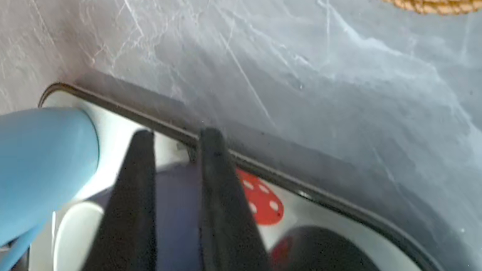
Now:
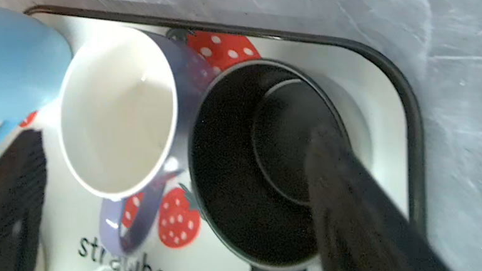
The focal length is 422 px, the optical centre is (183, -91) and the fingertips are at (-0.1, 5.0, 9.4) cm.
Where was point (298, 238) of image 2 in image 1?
out of view
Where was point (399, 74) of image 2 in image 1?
out of view
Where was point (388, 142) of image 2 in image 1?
out of view
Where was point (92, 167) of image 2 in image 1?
out of view
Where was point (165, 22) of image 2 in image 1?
[180, 131]
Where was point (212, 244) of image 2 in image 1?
out of view
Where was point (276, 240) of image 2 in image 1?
out of view
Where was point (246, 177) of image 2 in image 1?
out of view
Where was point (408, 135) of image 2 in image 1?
out of view
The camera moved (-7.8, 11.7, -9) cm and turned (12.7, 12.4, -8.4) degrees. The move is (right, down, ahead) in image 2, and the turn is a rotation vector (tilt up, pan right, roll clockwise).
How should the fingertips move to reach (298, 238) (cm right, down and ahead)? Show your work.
In image 1: out of view, so can't triangulate
Depth ≈ 20.6 cm
Right of the camera ≈ 5.6 cm
Down from the camera ≈ 15.1 cm
Offset = (right, down, depth) - fingertips = (5.6, 15.1, 20.6) - (-0.1, 5.0, 9.4) = (5.7, 10.1, 11.2) cm
Would the fingertips close on that exact spot? no
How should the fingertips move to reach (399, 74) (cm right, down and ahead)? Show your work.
In image 1: out of view, so can't triangulate
Depth ≈ 25.3 cm
Right of the camera ≈ 13.0 cm
Down from the camera ≈ 9.2 cm
Offset = (right, down, depth) - fingertips = (13.0, 9.2, 25.3) - (-0.1, 5.0, 9.4) = (13.1, 4.2, 15.9) cm
Would the fingertips close on that exact spot? no
